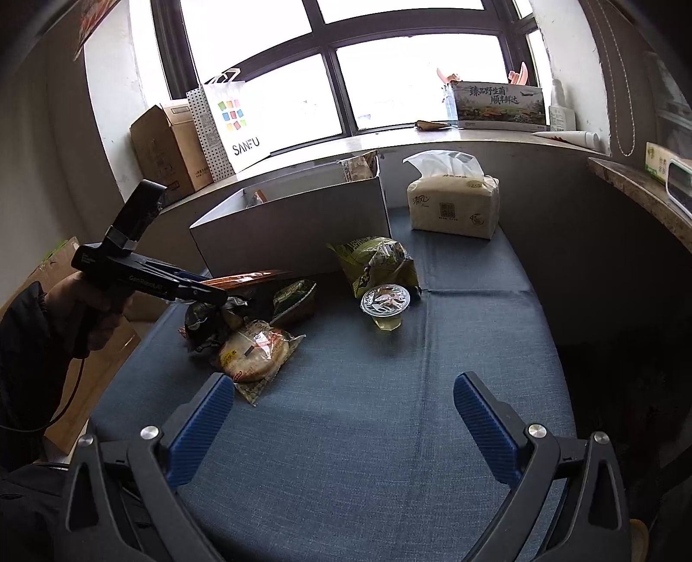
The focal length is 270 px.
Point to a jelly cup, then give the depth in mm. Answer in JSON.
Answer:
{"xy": [385, 303], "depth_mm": 250}

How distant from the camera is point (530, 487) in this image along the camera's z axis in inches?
1.59

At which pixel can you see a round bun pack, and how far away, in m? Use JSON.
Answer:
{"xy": [252, 352], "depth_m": 0.254}

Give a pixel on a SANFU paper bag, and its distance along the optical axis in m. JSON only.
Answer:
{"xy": [234, 125], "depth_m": 0.806}

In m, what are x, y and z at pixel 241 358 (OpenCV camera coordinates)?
(-0.102, 0.060, 0.254)

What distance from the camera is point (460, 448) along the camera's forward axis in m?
0.153

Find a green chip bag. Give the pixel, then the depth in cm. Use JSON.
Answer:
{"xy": [380, 263], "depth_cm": 27.5}

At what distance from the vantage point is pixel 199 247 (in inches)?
14.44

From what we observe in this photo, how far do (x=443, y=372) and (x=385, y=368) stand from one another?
2.03 inches

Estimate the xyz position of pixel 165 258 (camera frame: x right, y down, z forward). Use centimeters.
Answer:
(-64.9, -15.1, 82.4)

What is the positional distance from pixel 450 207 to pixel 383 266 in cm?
16.9

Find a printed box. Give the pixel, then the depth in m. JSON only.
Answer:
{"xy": [497, 105], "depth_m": 0.519}

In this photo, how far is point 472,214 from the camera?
334mm

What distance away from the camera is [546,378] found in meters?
0.167

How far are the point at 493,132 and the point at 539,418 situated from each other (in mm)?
673

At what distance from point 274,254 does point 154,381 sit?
0.246m

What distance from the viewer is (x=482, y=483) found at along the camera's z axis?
0.127 m

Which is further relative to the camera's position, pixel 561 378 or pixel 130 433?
pixel 130 433

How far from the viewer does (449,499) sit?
0.126 metres

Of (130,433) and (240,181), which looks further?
(240,181)

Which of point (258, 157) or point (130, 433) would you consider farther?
point (258, 157)

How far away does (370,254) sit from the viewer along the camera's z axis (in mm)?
277

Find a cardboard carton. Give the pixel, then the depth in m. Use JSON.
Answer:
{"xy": [166, 146], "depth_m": 0.674}
